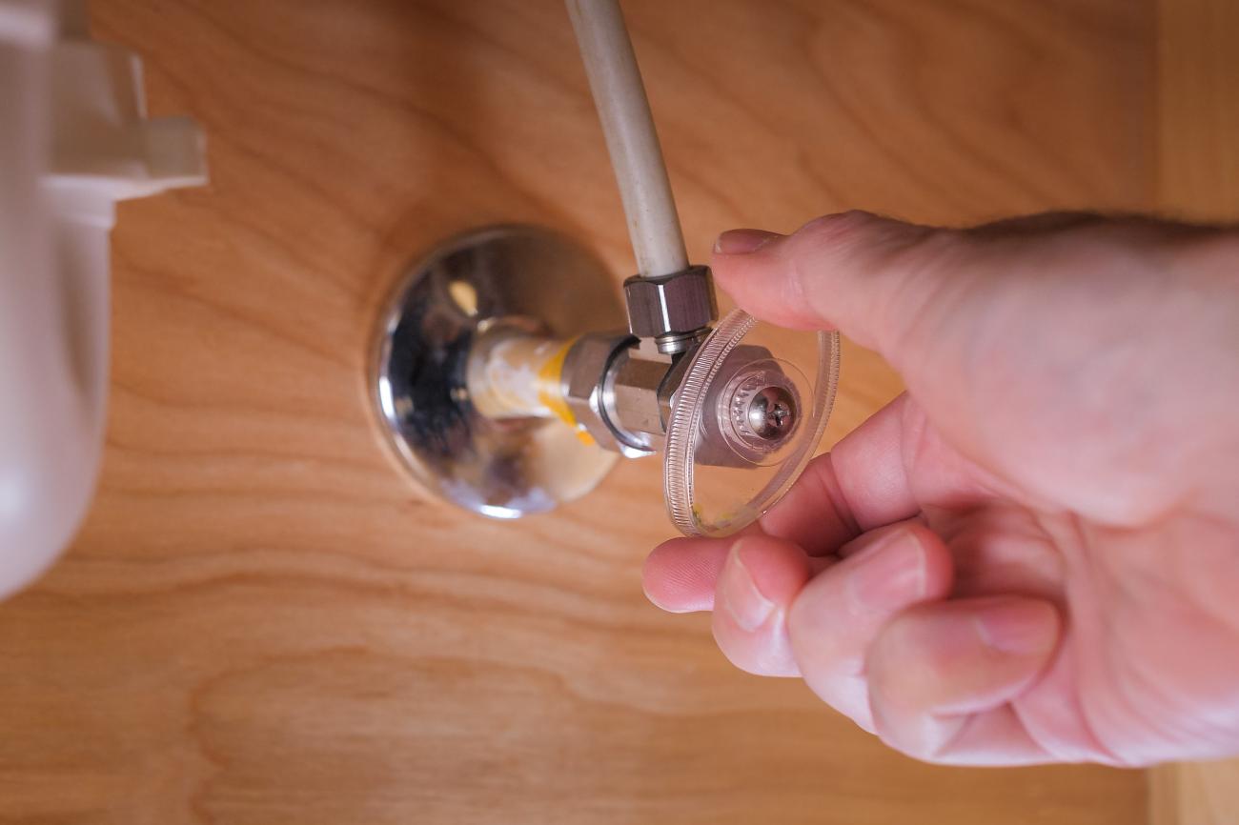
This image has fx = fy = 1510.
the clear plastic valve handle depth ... 0.288 m
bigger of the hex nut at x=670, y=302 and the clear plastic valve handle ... the clear plastic valve handle
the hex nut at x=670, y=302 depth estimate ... 0.293 m
